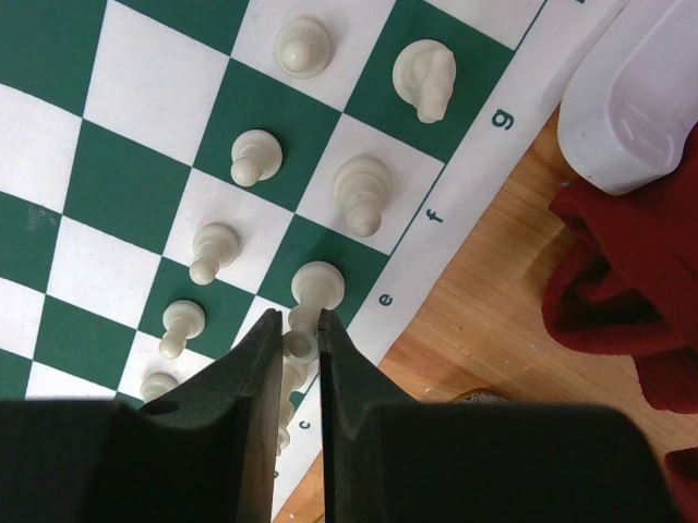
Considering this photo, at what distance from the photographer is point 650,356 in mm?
166

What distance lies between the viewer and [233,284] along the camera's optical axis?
0.172m

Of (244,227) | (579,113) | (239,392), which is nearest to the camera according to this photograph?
(239,392)

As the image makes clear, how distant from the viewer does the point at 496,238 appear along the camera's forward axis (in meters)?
0.166

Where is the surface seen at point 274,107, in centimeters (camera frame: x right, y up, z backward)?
(-2.3, 4.7, -14.2)

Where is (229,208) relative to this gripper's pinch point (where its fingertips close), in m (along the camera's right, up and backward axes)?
(-0.026, 0.037, -0.009)

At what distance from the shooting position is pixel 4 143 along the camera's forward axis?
0.145 metres

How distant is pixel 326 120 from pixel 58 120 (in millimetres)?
85

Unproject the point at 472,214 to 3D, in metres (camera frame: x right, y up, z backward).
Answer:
(0.041, 0.016, -0.160)

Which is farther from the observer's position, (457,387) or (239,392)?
(457,387)

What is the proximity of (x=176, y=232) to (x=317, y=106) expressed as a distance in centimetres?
6.6

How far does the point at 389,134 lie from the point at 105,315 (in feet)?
0.421

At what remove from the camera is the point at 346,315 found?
0.179 meters

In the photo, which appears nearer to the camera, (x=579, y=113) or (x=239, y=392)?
(x=239, y=392)

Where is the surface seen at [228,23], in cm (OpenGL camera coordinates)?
(-3.4, 6.8, -13.1)

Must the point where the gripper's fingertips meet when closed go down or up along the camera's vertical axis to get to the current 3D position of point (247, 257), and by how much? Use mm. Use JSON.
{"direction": "up", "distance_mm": 20}

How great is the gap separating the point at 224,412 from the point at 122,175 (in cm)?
11.3

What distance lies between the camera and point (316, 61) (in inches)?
5.22

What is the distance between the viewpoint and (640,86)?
12.4cm

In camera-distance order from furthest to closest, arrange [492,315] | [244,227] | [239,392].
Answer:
[492,315], [244,227], [239,392]

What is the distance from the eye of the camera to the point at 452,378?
0.197 meters

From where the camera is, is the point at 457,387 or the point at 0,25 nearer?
the point at 0,25

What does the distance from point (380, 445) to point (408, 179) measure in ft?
0.423

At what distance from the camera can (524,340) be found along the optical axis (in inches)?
7.40

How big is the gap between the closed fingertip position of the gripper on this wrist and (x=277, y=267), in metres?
0.029

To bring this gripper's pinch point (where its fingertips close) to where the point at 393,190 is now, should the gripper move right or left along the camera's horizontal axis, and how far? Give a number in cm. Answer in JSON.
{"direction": "right", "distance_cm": 2.9}

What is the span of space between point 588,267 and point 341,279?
8.1 centimetres
